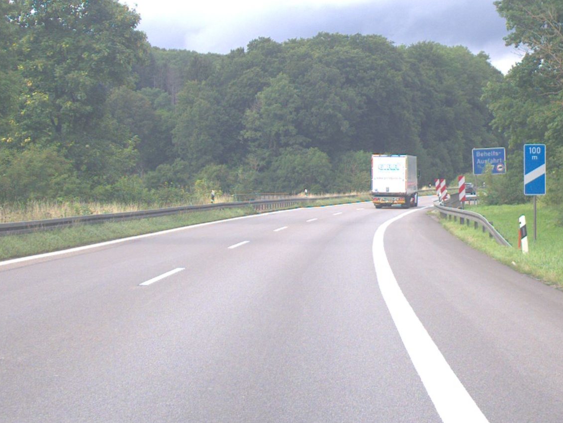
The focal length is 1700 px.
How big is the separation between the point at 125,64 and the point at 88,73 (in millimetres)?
2030

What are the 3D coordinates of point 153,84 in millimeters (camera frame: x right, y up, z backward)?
(-5770, 5673, -77160)

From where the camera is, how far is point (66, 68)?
237 ft

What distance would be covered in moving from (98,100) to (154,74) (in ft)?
17.1

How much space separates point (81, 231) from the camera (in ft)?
150

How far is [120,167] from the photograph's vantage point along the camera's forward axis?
2880 inches

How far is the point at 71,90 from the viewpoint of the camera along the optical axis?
7486 centimetres

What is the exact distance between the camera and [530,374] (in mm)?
14268

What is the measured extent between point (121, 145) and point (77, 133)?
190 inches

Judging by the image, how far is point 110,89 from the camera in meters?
74.2

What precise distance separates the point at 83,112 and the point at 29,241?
4000 cm

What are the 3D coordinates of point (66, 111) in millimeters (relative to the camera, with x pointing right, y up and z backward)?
(-8957, 4110, -71071)

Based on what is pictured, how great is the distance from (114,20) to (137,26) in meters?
1.17

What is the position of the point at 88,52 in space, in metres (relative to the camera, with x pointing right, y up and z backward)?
(-8.22, 6.74, -72.82)

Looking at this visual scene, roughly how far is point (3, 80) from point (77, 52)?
27589mm

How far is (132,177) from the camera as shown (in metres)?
73.2

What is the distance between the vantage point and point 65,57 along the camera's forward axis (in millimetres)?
72787

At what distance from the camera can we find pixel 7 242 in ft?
118
